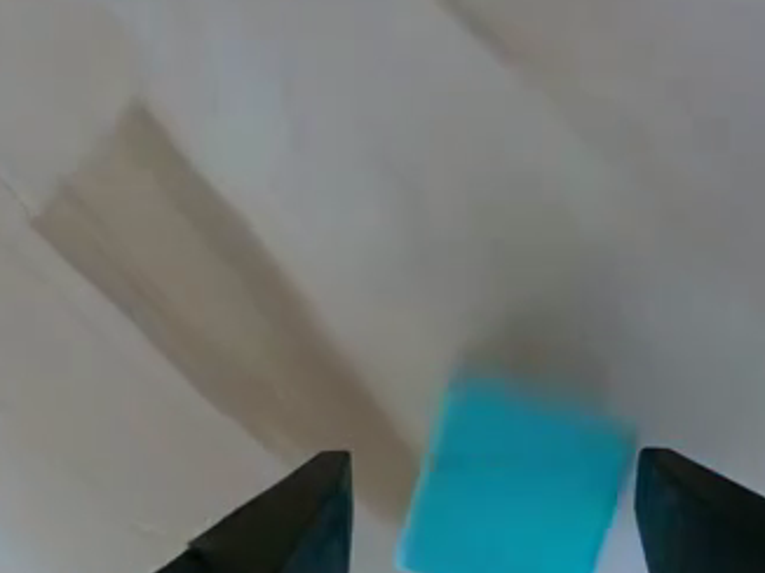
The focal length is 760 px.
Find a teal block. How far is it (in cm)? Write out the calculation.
Position in the image: (517, 499)
Edges: (422, 460), (613, 518)
Span in the image = √((613 − 422)² + (518 − 460)²) = 200 px
True span ≈ 3.1 cm
Distance = focal length × true span / span in the image = 760 × 3.1 / 200 = 11.8 cm
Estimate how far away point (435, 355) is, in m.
0.149
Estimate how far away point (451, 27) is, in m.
0.145
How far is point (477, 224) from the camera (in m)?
0.147
